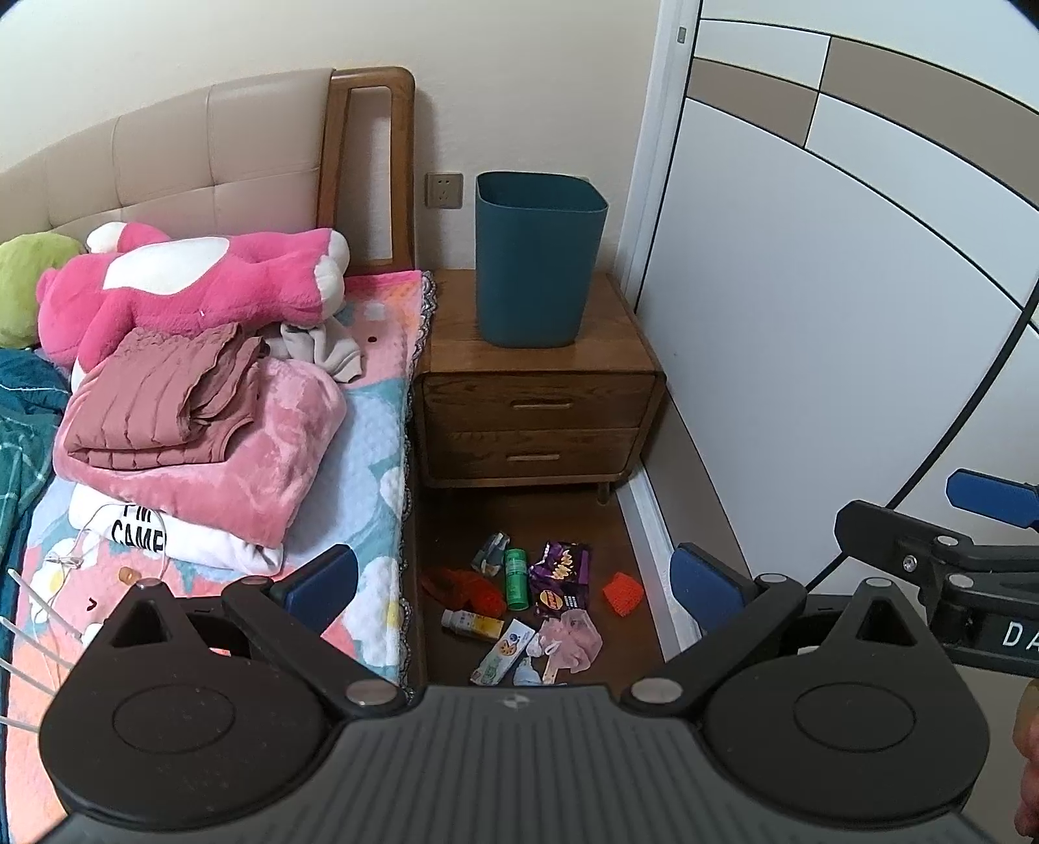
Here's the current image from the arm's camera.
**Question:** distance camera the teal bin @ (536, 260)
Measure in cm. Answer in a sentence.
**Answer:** Measured from the camera, the teal bin @ (536, 260) is 79 centimetres away.

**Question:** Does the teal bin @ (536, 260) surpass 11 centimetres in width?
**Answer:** Yes.

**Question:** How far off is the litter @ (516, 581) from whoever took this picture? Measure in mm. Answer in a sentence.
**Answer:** Along the camera's viewing axis, the litter @ (516, 581) is 1048 millimetres out.

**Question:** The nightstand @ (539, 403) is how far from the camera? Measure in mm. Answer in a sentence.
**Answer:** The nightstand @ (539, 403) lies at roughly 970 millimetres from the camera.

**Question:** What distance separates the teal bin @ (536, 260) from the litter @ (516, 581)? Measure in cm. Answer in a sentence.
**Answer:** Going straight from the teal bin @ (536, 260) to the litter @ (516, 581) covers 67 centimetres.

